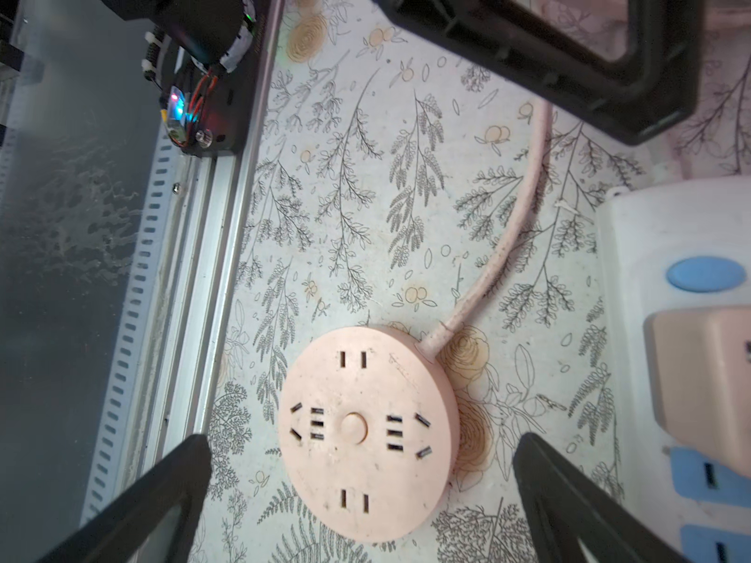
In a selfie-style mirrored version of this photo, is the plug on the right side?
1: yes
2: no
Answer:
2
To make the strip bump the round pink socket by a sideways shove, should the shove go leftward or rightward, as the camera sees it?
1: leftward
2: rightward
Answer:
1
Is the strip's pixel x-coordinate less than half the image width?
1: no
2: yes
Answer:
1
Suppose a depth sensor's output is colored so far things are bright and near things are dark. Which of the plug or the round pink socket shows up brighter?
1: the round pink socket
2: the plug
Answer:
1
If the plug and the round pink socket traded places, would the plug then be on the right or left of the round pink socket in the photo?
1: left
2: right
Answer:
1
